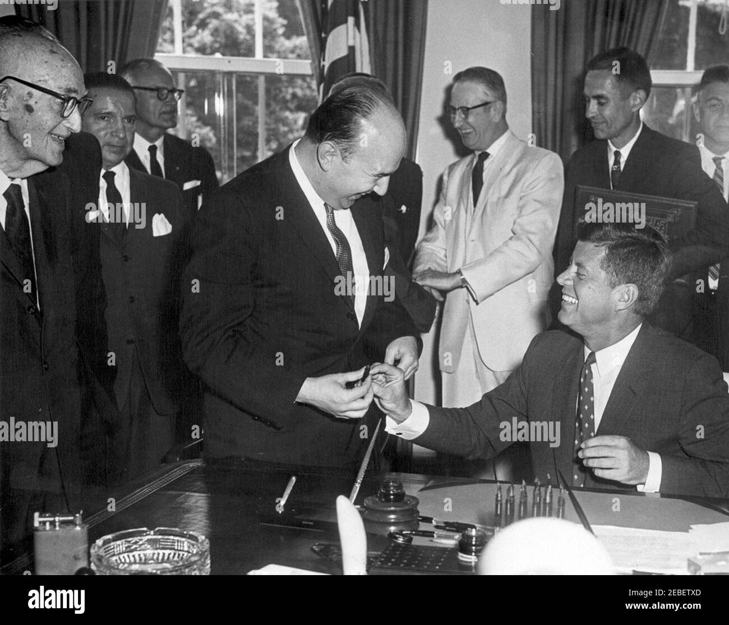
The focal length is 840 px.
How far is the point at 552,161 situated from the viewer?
4180 mm

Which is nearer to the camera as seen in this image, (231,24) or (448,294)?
(448,294)

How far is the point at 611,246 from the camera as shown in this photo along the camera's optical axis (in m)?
2.57

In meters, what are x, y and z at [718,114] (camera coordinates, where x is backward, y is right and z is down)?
(-4.68, 1.97, -1.10)

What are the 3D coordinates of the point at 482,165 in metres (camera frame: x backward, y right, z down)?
(-4.33, 0.61, -0.76)

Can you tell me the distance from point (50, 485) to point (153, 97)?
2.72 meters

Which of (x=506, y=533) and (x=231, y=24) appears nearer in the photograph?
(x=506, y=533)

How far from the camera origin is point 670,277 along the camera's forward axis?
3828 mm

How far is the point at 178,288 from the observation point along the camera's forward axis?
4.18 m

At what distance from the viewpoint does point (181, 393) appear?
4.21m

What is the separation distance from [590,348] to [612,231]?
37 cm

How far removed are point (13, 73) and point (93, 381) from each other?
1.00 m

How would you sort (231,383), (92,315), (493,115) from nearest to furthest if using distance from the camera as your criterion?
(231,383) → (92,315) → (493,115)

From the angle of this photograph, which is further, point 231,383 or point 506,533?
point 231,383

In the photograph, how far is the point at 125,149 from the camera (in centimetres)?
393

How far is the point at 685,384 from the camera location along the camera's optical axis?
2.38 metres

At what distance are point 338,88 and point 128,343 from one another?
6.04 feet

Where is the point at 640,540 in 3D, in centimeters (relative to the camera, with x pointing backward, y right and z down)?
(-169, 56, 46)

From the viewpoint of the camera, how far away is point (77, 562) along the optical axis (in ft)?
4.95

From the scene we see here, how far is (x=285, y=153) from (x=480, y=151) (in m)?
2.04

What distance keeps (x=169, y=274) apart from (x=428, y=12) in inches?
101

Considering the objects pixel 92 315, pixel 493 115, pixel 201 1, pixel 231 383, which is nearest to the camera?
pixel 231 383

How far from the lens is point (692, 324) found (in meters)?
4.01
